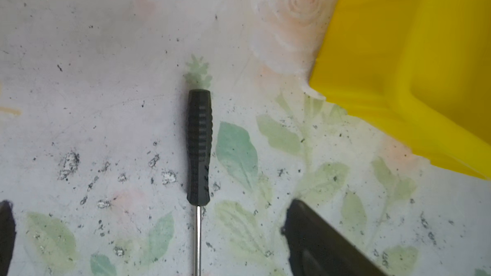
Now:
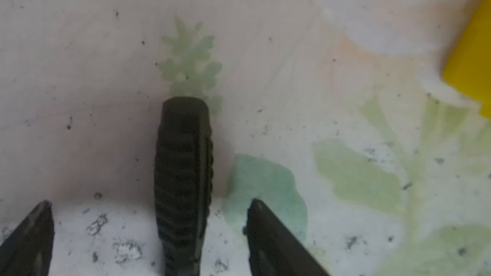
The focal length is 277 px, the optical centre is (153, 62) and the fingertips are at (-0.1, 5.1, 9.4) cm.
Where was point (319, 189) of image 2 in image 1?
[261, 141]
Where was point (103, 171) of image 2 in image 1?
[158, 130]
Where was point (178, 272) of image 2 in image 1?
[198, 175]
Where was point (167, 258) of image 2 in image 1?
[191, 172]
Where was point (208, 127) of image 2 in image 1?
[210, 102]
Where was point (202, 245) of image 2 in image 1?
[208, 168]
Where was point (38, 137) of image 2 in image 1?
[127, 111]
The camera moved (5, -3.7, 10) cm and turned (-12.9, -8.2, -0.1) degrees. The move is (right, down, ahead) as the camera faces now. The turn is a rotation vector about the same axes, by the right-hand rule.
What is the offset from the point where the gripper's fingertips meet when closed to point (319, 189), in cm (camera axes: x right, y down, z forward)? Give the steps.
Match in image 1: (261, 141)
Lens distortion: small
Without the rotation = (261, 141) rotated by (12.9, 8.2, 0.1) degrees = (304, 80)
Parallax in y = 80 - 189 = -109 px
Pixels from centre = 80 - 62 = 18 px
Depth = (focal length * move down - pixels from centre * move ahead) / parallax = (277 * (-3.7) - 18 * 10) / (-109) = (-1024.9 - 180) / (-109) = -1204.9 / (-109) = 11.1 cm
Right of the camera ~ 6.7 cm
Down from the camera ~ 4.7 cm
Offset = (right, down, depth) - fingertips = (6.7, 4.7, 11.1) - (-0.1, 5.1, 9.4) = (6.8, -0.4, 1.7) cm
Between the fingers? no
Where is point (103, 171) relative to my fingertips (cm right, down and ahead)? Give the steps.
Match in image 1: (158, 130)
Lens distortion: small
Without the rotation = (158, 130) rotated by (12.9, 8.2, 0.1) degrees = (197, 67)
Parallax in y = 67 - 171 = -104 px
Pixels from centre = 67 - 62 = 5 px
Depth = (focal length * move down - pixels from centre * move ahead) / parallax = (277 * (-3.7) - 5 * 10) / (-104) = (-1024.9 - 50) / (-104) = -1074.9 / (-104) = 10.3 cm
Right of the camera ~ -1.8 cm
Down from the camera ~ 3.8 cm
Offset = (right, down, depth) - fingertips = (-1.8, 3.8, 10.3) - (-0.1, 5.1, 9.4) = (-1.7, -1.3, 0.9) cm
Between the fingers? maybe
